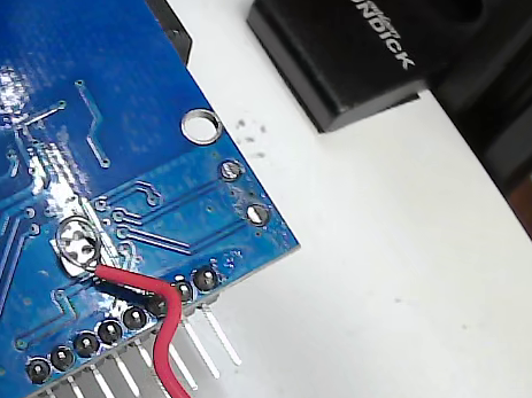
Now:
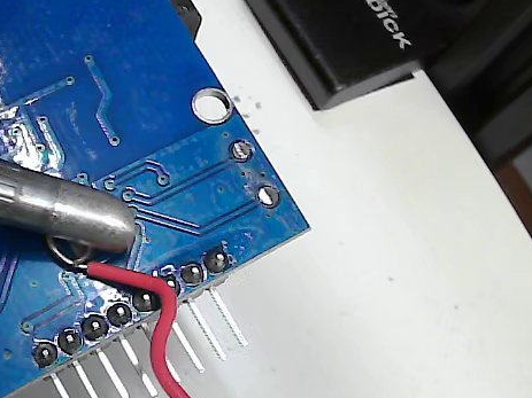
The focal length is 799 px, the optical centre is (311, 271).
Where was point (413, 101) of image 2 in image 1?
[418, 122]
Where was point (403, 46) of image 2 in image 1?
[407, 66]
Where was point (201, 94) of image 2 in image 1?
[190, 115]
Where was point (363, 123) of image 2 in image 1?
[369, 144]
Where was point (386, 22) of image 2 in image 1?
[389, 42]
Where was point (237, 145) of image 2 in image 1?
[226, 164]
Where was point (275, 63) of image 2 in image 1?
[279, 86]
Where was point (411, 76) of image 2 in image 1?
[417, 96]
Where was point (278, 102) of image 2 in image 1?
[283, 125]
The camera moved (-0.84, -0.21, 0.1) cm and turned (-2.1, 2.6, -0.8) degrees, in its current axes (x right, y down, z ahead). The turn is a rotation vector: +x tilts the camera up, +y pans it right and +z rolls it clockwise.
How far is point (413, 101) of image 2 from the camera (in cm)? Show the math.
Match in image 1: (418, 122)
Lens distortion: too large to triangulate
Estimated depth ≈ 24.3 cm
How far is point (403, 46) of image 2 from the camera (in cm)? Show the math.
Match in image 1: (407, 66)
Lens distortion: too large to triangulate
Estimated depth ≈ 22.7 cm
